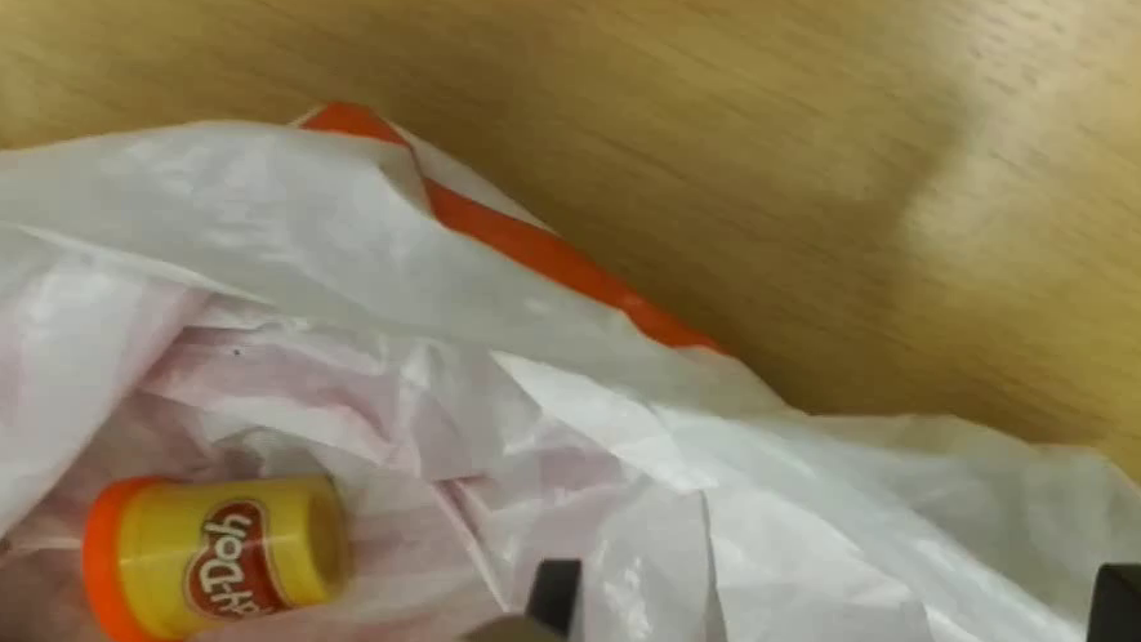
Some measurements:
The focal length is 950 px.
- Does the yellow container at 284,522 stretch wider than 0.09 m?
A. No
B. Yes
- A
